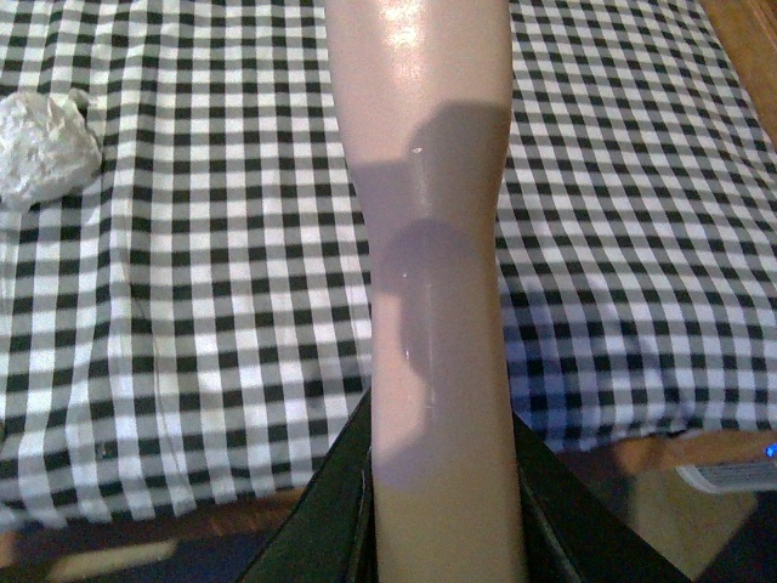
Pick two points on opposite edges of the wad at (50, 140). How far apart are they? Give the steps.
Physical size: about 5.8 cm
Endpoints: (50, 94), (50, 199)
Size in the image = 199 - 94 = 105 px
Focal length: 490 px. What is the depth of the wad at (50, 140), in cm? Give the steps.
Depth = focal length * physical size / size in the image = 490 * 5.8 / 105 = 27.1 cm
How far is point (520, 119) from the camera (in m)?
0.34
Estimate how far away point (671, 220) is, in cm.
32.6
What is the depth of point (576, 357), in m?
0.28
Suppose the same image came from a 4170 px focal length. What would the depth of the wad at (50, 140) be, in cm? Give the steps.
Depth = focal length * physical size / size in the image = 4170 * 5.8 / 105 = 230.3 cm
